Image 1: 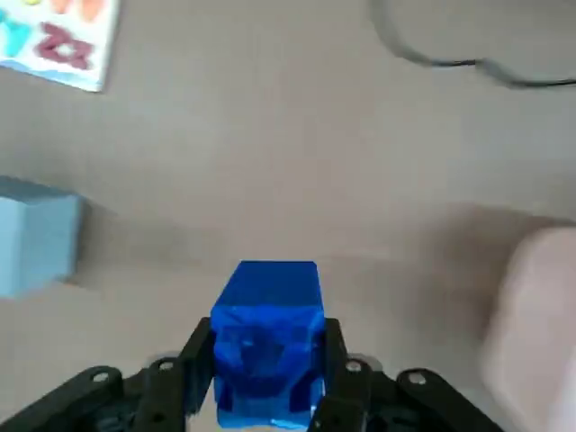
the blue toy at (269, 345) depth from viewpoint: 13.0 centimeters
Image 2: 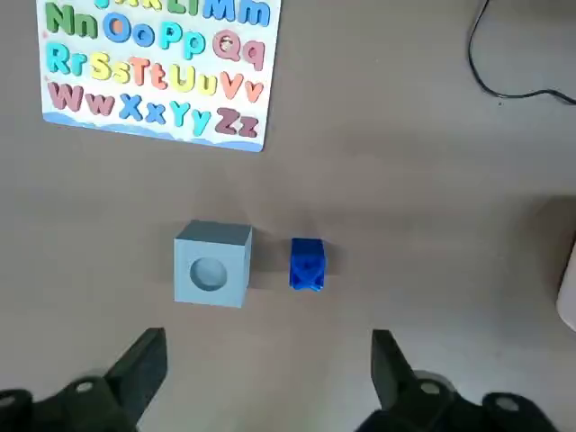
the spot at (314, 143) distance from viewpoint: 47.7 centimeters
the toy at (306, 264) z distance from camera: 45.5 centimeters
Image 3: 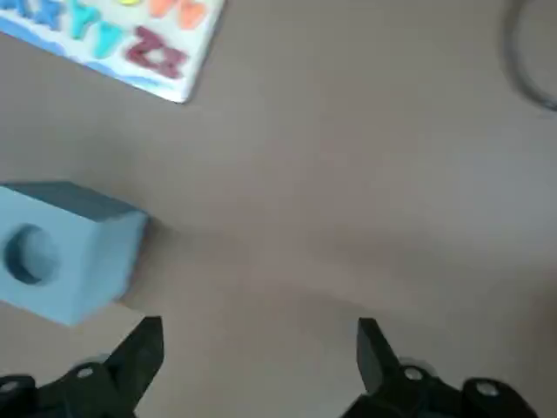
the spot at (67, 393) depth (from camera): 8.9 centimeters
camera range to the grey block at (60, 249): 26.2 centimeters
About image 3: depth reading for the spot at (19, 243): 27.0 centimeters
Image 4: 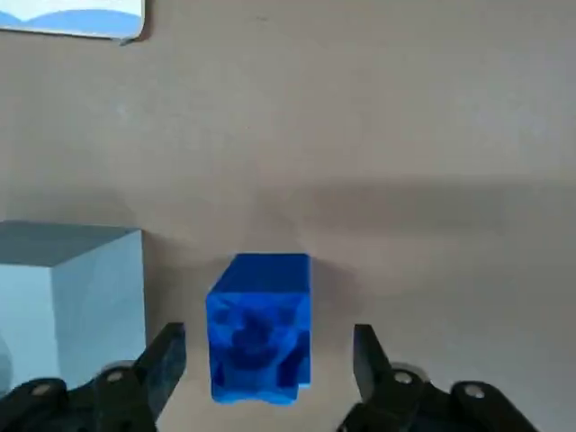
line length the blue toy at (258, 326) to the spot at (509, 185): 16.5 centimeters
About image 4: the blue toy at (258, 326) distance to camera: 14.4 centimeters
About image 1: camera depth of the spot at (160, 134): 36.7 centimeters
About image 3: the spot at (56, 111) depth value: 32.7 centimeters
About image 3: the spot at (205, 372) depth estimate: 34.5 centimeters
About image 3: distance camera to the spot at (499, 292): 31.3 centimeters
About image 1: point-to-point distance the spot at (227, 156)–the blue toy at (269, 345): 27.1 centimeters
